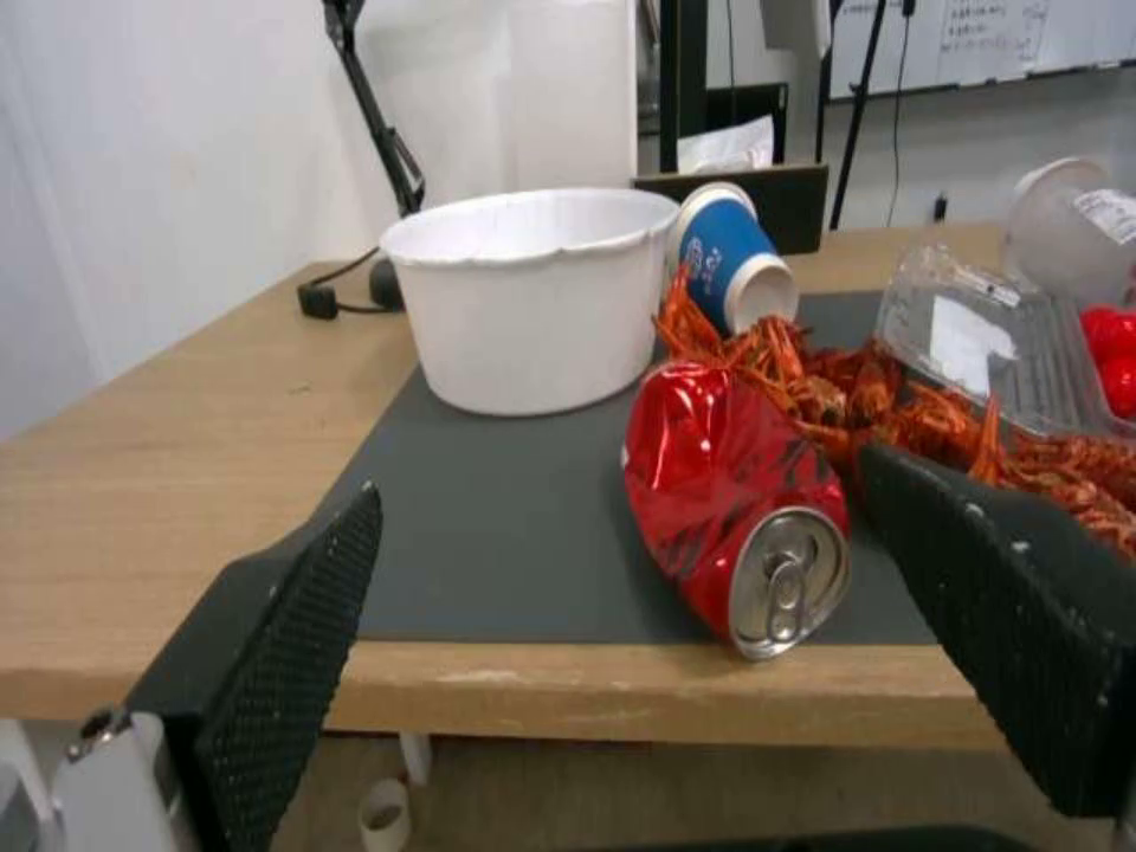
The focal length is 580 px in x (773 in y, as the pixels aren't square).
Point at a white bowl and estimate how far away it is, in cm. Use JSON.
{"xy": [530, 288], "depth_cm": 35.6}
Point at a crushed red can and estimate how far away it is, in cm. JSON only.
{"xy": [775, 554], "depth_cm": 21.4}
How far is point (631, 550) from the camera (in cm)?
28.4
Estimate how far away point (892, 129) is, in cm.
249.7
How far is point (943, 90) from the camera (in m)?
2.26
